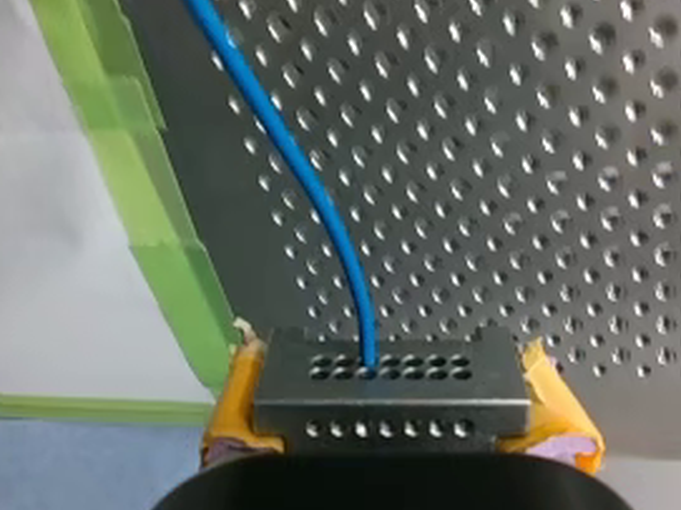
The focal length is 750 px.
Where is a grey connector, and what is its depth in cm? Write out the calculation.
Pixel: (395, 380)
Opposite edges: (255, 389), (526, 389)
Span in pixels = 526 − 255 = 271 px
Physical span ≈ 4.4 cm
Depth = focal length × physical span / span in pixels = 750 × 4.4 / 271 = 12.2 cm
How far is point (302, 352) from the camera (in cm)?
13.2
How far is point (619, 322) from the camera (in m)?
0.353
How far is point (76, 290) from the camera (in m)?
0.433
